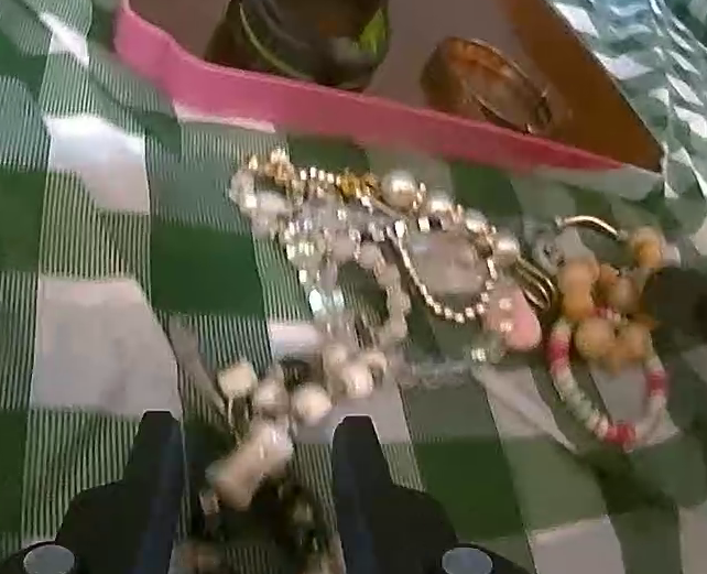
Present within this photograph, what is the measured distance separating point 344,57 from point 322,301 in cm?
8.7

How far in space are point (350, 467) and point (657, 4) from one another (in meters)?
0.724

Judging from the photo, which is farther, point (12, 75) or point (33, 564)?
point (12, 75)

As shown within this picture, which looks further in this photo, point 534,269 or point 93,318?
point 534,269

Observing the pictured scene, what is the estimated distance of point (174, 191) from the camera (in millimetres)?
168

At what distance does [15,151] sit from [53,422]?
0.069 meters

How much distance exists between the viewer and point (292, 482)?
133mm

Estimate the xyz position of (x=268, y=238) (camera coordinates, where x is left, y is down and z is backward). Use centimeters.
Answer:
(2.2, -1.2, -17.2)

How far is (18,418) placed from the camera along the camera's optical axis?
0.114 m

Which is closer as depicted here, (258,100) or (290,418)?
(290,418)

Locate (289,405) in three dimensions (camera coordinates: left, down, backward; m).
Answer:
(0.013, 0.025, -0.141)

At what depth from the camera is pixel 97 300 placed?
0.449 feet

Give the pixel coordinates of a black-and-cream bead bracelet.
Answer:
[268, 565]

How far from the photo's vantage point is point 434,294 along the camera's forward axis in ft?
0.621

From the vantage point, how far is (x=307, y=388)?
144 millimetres

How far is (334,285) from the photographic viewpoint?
6.82 inches

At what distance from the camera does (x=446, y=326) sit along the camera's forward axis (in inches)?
7.26

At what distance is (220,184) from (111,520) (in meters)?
0.109
